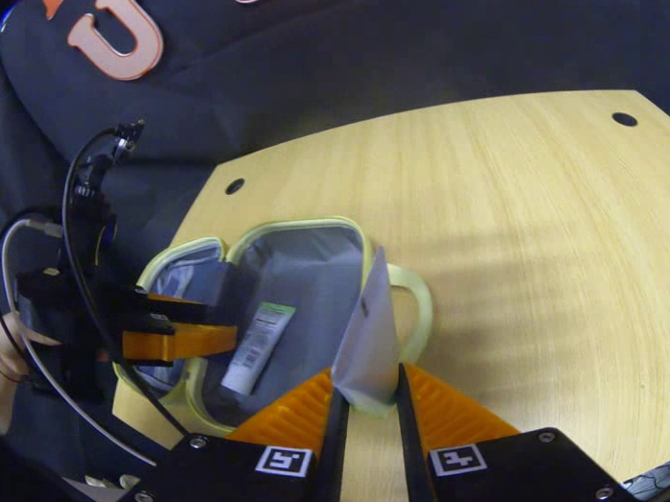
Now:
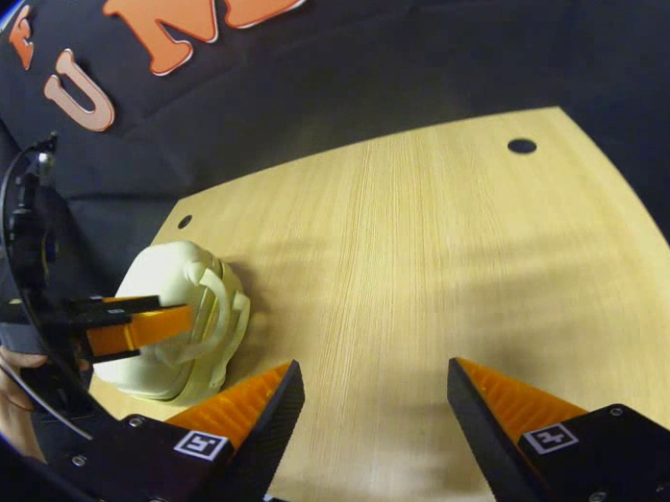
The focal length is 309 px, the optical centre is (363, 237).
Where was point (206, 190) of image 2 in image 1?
[258, 152]
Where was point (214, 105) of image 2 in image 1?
[305, 43]
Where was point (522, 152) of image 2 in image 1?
[626, 124]
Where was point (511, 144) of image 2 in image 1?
[615, 116]
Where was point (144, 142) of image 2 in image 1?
[193, 89]
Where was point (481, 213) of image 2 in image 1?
[618, 175]
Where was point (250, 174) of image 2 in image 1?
[324, 132]
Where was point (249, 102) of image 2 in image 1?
[351, 43]
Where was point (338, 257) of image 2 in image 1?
[496, 214]
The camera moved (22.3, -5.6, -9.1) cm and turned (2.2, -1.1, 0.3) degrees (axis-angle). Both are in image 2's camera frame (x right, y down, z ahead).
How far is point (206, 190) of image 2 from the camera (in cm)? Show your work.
Same point in image 1: (258, 152)
Lens distortion: too large to triangulate
Estimated depth ≈ 82.7 cm
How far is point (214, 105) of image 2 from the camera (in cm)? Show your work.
Same point in image 1: (305, 43)
Lens distortion: too large to triangulate
Estimated depth ≈ 55.7 cm
